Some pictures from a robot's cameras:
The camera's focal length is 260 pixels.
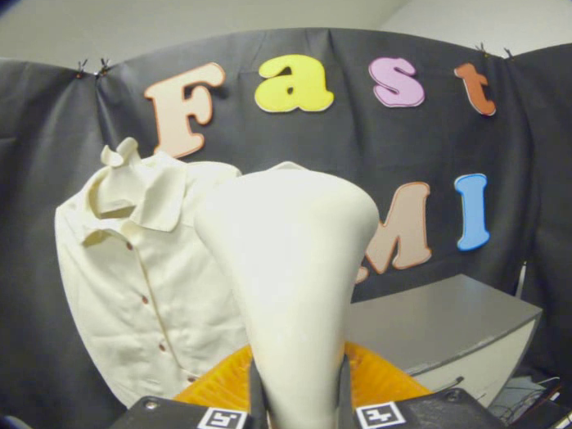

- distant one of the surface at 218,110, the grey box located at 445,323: the surface at 218,110
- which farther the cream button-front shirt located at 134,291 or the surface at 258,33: the surface at 258,33
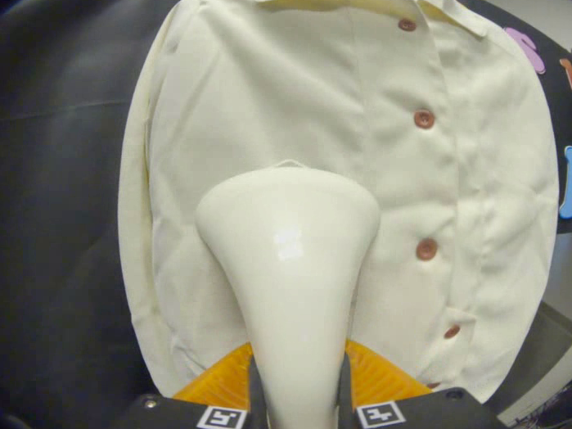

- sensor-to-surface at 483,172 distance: 14.5 centimeters
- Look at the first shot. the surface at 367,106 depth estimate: 71.6 centimeters
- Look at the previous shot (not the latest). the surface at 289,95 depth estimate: 71.8 centimeters
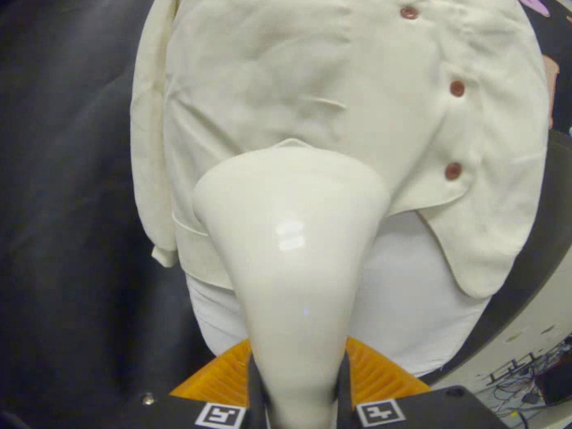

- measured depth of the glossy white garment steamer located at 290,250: 9.4 centimeters
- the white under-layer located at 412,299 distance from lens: 21.8 centimeters
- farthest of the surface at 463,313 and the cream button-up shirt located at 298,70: the surface at 463,313
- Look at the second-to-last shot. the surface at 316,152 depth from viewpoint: 15.5 centimeters
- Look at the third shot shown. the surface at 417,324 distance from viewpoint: 23.0 centimeters
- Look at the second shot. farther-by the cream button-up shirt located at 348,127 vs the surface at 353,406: 8.4 centimeters
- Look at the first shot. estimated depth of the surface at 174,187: 37.6 centimeters
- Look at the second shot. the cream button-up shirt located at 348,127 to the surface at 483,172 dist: 10.4 centimeters
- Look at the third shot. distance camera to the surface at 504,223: 17.1 centimeters
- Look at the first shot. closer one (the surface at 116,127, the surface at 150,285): the surface at 150,285
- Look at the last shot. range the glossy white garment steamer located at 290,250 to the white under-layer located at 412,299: 18.7 centimeters
